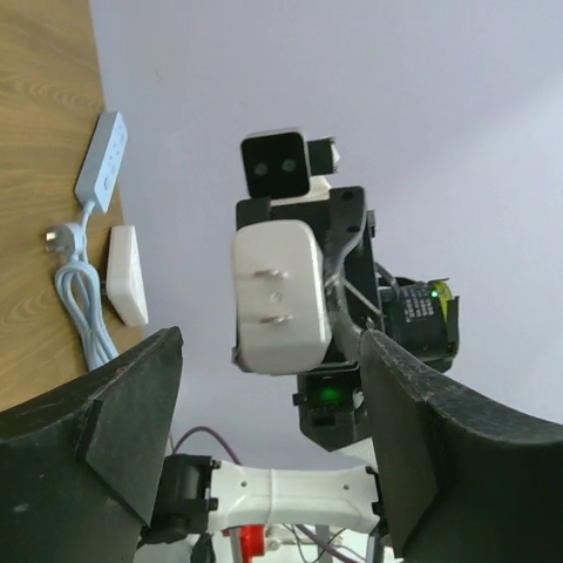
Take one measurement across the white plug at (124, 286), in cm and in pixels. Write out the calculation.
True span ~ 14.6 cm
Endpoints: (115, 226), (130, 325)
Span in the image = sqrt((130 - 115)**2 + (325 - 226)**2) = 100 px
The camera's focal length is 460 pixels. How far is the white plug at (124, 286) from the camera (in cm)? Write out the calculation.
Depth = focal length * true span / span in the image = 460 * 14.6 / 100 = 67.2 cm
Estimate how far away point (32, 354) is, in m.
0.45
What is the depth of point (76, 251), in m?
0.51
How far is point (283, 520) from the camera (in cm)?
51.1
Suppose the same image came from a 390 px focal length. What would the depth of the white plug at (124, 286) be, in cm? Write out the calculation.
Depth = focal length * true span / span in the image = 390 * 14.6 / 100 = 56.9 cm
